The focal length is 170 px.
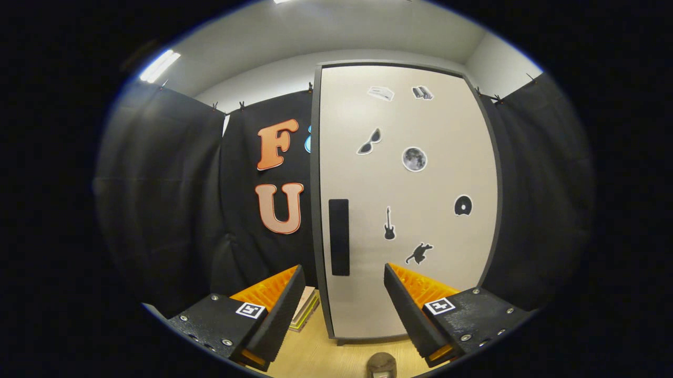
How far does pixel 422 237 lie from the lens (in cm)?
25.5

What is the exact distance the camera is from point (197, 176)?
2.436ft

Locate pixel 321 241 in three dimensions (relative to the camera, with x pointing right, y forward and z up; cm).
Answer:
(-3.5, 28.8, -9.1)

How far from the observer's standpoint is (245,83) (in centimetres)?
98.4

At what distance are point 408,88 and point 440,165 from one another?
0.181 metres

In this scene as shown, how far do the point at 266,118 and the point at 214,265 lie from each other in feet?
3.485

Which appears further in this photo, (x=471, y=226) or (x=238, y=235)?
(x=238, y=235)

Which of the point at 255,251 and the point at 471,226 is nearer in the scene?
the point at 471,226

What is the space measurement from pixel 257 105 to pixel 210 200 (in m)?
0.760

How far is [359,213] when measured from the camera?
0.884 ft

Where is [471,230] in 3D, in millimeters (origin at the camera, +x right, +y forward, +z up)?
(233, 240, -71)

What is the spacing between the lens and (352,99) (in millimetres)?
267

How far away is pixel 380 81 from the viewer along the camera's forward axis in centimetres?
25.7

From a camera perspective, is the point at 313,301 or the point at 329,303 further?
the point at 313,301

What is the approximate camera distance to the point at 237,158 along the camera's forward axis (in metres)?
0.891

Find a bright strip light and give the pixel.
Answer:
[161,67]

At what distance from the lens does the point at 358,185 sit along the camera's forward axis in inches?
10.56

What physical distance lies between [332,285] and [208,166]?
1053 millimetres
